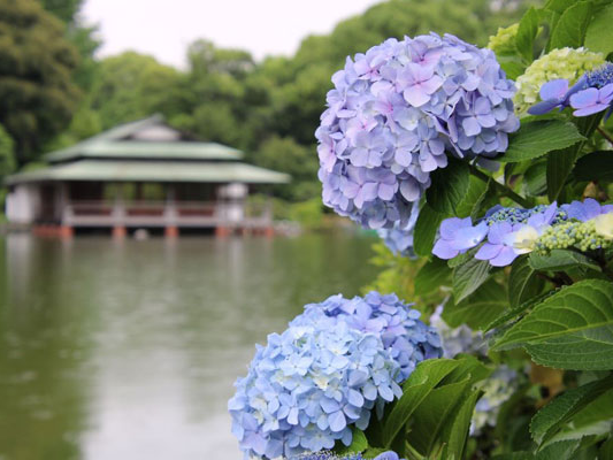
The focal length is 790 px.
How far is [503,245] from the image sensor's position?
898 millimetres

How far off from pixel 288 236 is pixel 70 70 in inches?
695

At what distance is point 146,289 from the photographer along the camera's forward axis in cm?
1143

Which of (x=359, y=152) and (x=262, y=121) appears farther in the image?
(x=262, y=121)

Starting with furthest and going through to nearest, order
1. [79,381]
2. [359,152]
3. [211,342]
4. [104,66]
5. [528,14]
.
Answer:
[104,66] > [211,342] > [79,381] > [528,14] > [359,152]

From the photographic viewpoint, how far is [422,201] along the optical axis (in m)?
1.28

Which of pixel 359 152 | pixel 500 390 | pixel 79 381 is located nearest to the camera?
pixel 359 152

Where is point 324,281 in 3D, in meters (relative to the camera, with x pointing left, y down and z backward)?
(-0.28, 0.77, -11.95)

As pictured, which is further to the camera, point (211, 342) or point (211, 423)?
point (211, 342)

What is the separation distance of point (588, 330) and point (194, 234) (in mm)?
28991

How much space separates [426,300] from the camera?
2.20 metres

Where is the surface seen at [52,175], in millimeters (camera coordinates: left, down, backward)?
(9124, -1961, -28431)

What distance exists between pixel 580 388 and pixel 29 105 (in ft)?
133

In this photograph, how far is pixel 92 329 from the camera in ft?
25.7

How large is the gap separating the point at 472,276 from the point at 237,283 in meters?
11.4

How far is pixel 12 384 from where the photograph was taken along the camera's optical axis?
17.9 ft

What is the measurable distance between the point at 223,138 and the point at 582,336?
40283mm

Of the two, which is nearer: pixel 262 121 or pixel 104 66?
pixel 262 121

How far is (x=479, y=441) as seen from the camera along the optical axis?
2463mm

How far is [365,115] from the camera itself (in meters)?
1.07

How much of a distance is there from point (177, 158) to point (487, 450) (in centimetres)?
2861

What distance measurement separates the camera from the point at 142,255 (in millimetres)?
18591

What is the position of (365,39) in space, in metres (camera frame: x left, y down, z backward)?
(-3.48, -11.31, -47.07)
